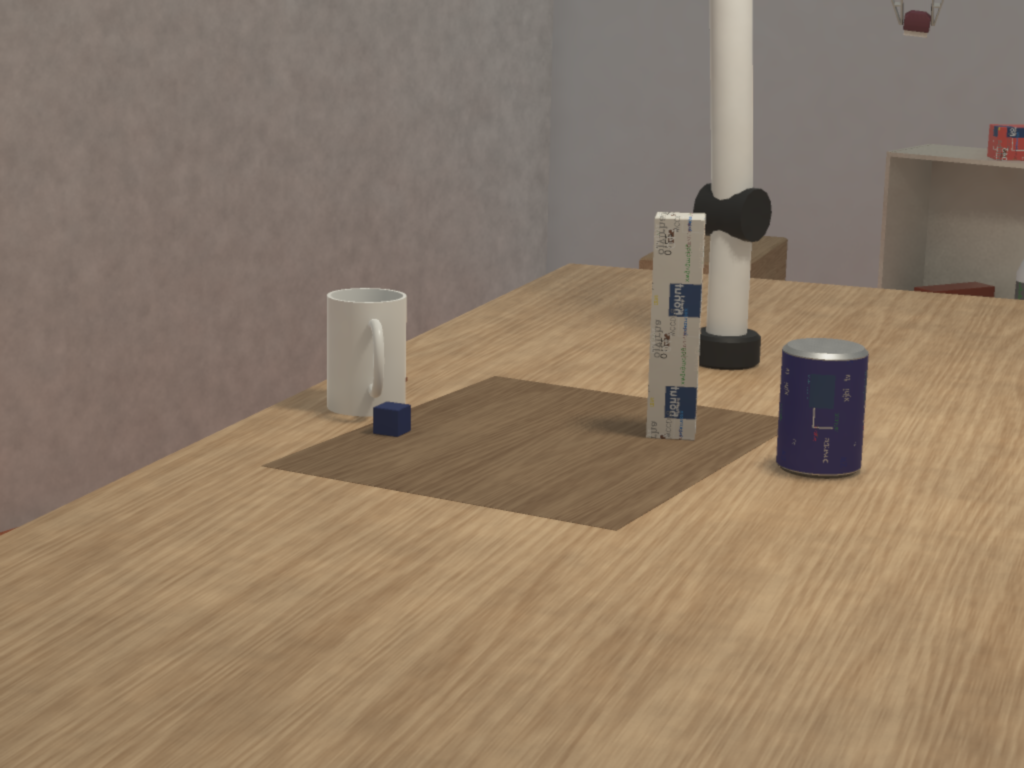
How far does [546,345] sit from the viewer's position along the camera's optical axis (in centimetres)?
213.6

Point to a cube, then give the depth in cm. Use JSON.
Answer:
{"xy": [391, 419], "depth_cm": 172.6}

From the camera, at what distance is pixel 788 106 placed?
5307 millimetres

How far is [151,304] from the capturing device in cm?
452.0

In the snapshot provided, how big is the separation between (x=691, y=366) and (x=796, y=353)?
0.14m

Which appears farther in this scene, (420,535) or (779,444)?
(779,444)

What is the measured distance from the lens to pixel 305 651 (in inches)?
47.56

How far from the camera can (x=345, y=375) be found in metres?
1.80

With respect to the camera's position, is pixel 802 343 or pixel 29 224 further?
pixel 29 224

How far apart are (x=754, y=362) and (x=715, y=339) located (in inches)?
2.04

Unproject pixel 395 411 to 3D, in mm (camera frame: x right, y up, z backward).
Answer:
(-106, -25, -1722)

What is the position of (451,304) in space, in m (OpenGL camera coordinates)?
(-0.176, 0.232, -5.507)

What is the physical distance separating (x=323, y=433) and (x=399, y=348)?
124mm

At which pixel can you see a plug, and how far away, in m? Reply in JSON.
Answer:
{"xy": [916, 23], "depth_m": 2.238}

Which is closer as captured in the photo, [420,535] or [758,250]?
[420,535]

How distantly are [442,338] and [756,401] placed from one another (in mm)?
425

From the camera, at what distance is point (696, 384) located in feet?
5.67

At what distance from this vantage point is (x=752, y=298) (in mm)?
2448

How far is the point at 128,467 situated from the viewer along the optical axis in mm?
4539
